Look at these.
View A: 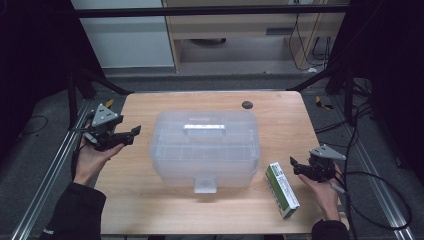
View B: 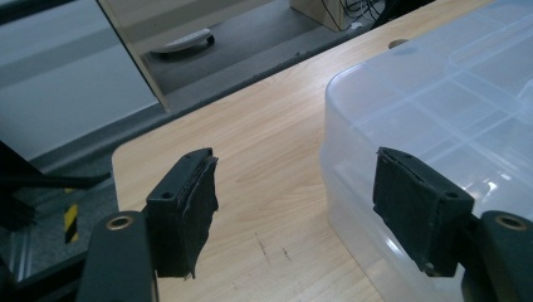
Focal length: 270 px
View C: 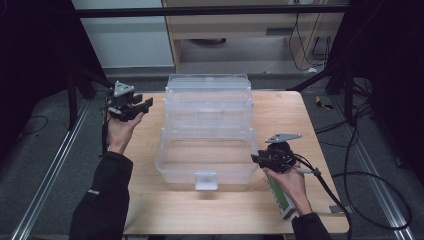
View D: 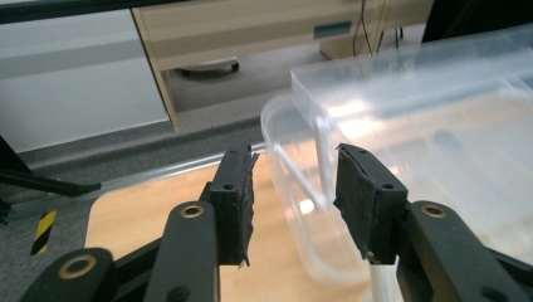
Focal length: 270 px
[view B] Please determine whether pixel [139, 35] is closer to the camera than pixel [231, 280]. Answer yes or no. No.
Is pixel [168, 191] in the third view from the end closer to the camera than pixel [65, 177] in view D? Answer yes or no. Yes.
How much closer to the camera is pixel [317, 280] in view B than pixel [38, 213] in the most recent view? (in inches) 31.5
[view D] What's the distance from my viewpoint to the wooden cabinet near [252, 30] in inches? 49.8
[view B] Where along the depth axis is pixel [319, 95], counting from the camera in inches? 18.0
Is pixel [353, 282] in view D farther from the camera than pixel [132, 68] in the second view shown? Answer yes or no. No.
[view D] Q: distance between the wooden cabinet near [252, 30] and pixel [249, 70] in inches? 24.6
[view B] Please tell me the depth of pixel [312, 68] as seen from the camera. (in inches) 20.0
